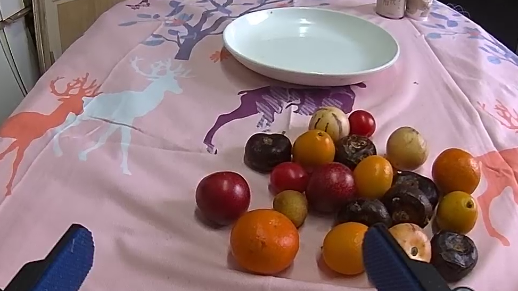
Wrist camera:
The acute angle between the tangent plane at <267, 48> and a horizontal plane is 6 degrees.
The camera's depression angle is 40 degrees.
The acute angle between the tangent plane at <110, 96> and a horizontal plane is 0 degrees.
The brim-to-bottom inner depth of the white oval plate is 3 cm.
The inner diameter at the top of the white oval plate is 24 cm.
